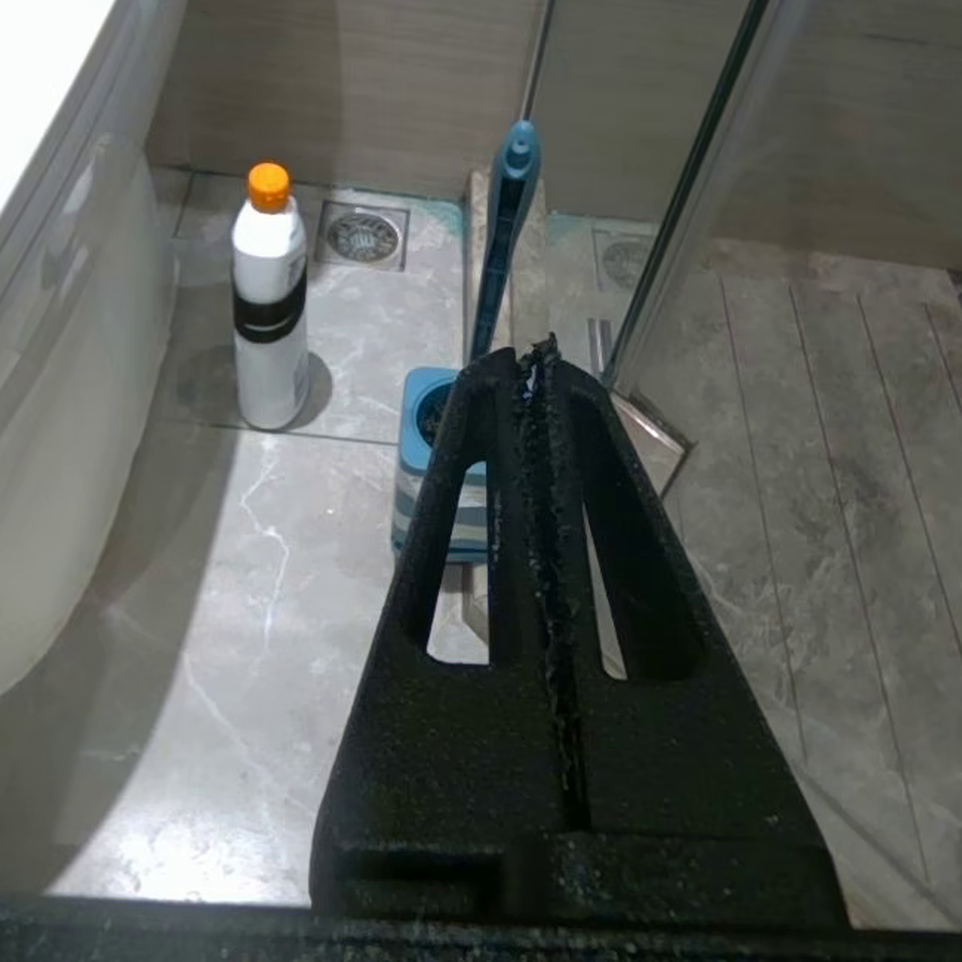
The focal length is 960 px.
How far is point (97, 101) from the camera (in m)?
0.548
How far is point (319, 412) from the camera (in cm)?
93.0
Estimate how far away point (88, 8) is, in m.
0.543
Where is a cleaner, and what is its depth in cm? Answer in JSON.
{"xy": [270, 301], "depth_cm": 78.0}
